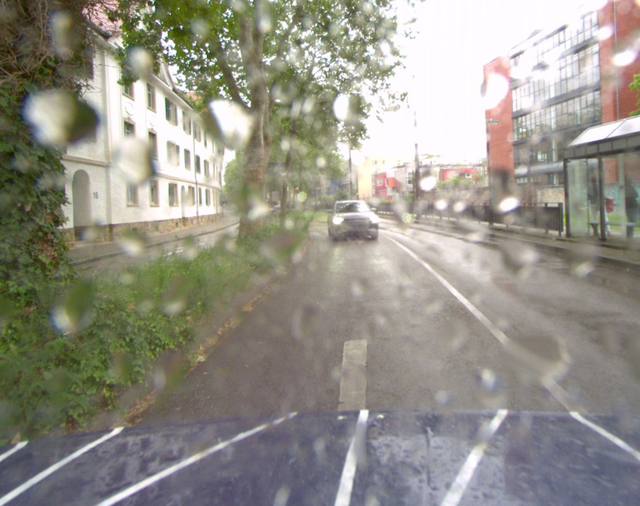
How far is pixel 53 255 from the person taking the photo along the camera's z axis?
148 inches

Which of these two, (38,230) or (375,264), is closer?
(38,230)

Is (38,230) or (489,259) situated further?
(489,259)

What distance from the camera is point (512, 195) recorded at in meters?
31.9

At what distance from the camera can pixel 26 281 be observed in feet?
11.6

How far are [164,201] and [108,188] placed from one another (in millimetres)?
6953

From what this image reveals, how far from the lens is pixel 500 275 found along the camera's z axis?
8.34m

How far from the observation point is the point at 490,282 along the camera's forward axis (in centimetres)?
775

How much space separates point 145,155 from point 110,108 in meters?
4.36

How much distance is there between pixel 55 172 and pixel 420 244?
11.9 meters

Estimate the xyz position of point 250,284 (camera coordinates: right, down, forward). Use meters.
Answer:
(-1.18, 0.52, 7.55)

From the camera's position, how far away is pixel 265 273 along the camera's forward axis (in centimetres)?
854

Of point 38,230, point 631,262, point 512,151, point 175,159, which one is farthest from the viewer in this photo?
point 512,151

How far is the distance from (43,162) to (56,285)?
1.05 m

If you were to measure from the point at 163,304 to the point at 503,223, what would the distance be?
1307cm

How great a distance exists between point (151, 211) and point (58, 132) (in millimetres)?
23405

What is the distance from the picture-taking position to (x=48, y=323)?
11.7 ft

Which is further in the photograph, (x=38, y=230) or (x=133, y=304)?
(x=133, y=304)

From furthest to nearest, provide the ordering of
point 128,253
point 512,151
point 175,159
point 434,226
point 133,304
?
point 512,151 → point 175,159 → point 434,226 → point 128,253 → point 133,304

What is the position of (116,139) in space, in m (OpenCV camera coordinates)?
(-10.17, -5.81, 21.52)

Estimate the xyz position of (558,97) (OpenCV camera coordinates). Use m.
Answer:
(22.69, -14.70, 35.20)

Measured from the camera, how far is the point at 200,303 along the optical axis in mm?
5538

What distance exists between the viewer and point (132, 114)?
75.7 feet
